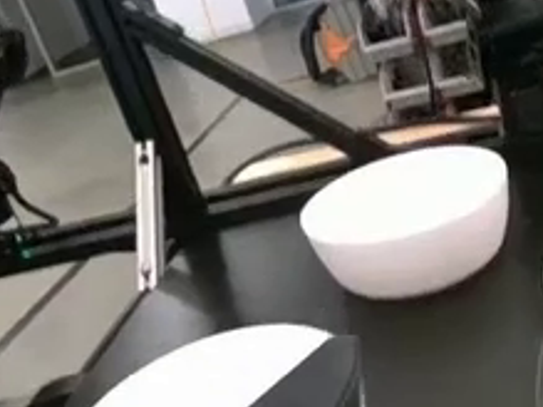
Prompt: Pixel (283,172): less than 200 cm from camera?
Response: yes

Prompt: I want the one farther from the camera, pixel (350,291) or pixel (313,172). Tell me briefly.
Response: Pixel (313,172) lies farther out.

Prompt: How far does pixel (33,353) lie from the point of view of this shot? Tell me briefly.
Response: It's roughly 286.0 cm from the lens.

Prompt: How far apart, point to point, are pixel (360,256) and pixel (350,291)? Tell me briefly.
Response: Roughly 6.6 cm in a straight line.

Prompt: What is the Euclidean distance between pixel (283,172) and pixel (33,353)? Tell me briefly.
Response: Close to 223.2 cm.

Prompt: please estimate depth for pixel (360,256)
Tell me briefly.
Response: 55.0 cm from the camera.

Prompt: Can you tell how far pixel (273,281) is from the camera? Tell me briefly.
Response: It's roughly 67.5 cm from the lens.

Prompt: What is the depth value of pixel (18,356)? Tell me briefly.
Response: It's 288.0 cm away.

